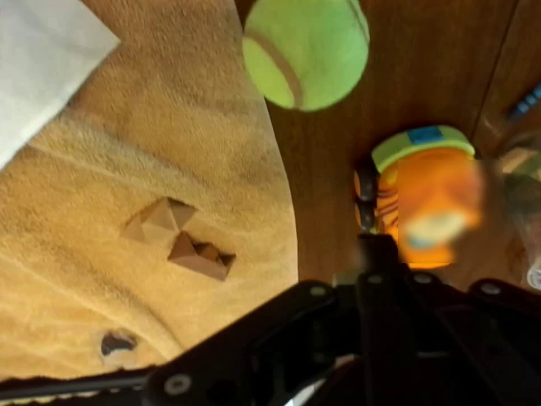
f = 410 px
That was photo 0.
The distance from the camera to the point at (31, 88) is 209 mm.
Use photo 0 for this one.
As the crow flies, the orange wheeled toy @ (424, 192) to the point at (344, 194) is 79 mm.
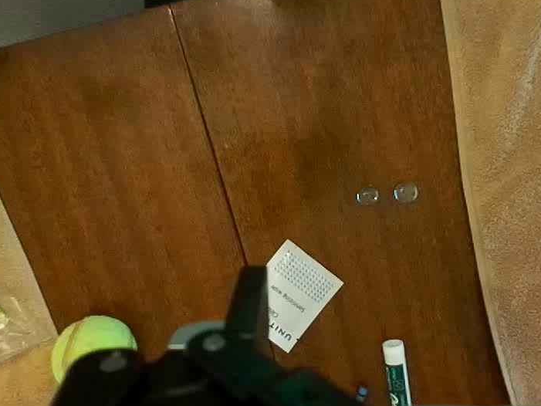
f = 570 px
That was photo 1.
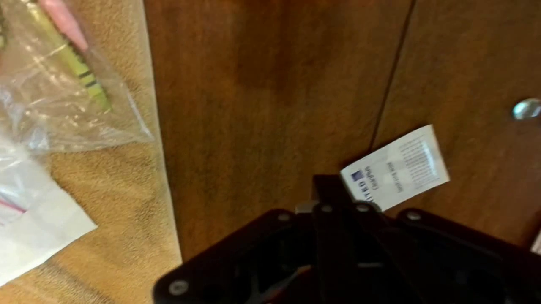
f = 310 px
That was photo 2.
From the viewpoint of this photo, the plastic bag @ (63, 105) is 202 mm away.
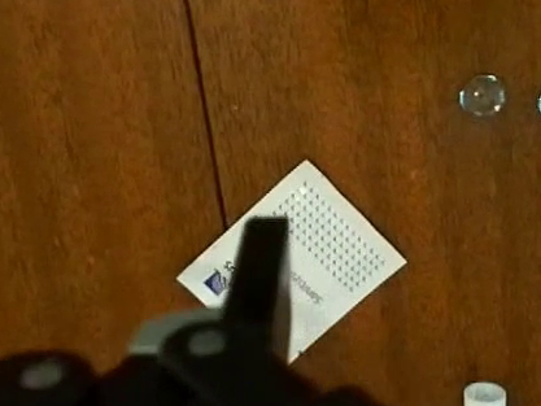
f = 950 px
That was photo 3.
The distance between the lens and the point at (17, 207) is 428 mm.
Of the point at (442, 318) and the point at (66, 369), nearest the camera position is the point at (66, 369).
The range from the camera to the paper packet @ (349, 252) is 416 mm.
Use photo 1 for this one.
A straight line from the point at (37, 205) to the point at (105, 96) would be 106 mm long.
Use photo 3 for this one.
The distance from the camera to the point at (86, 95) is 409 mm.
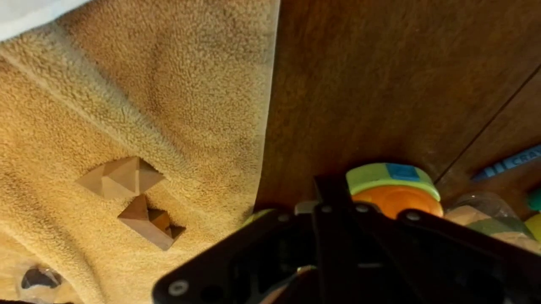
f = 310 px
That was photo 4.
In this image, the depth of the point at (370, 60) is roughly 177 mm.
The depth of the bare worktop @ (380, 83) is 189 mm.
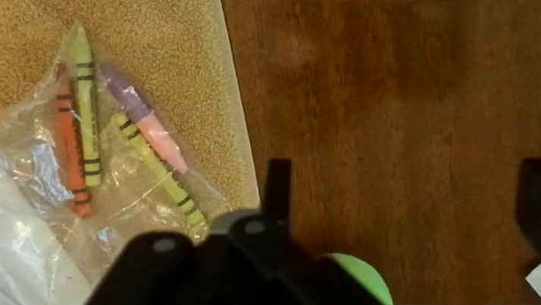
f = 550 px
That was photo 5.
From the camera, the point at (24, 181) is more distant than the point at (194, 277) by 174 mm.
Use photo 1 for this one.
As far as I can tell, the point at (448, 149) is 483 mm from the camera.
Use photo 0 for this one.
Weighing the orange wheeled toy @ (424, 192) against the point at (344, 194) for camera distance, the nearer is the orange wheeled toy @ (424, 192).
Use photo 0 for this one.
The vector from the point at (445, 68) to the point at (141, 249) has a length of 269 mm.
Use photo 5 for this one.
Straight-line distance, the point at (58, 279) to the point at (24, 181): 55 mm.
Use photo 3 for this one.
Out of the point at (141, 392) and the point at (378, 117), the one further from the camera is the point at (378, 117).
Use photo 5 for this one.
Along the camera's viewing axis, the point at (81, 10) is 295 mm out.
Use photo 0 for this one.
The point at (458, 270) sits 475 mm from the camera.
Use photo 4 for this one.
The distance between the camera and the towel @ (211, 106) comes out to 189 mm.
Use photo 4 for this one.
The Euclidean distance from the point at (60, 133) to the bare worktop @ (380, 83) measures 206 mm.
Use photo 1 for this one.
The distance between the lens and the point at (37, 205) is 486 mm.
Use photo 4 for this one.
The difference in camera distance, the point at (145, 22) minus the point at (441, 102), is -48 mm.
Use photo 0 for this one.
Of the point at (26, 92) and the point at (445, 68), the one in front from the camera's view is the point at (26, 92).
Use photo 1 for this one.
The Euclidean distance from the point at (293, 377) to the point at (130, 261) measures 414 mm.
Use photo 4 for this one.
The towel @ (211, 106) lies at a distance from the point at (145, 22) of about 58 mm.
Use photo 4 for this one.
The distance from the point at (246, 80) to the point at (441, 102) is 126 mm.
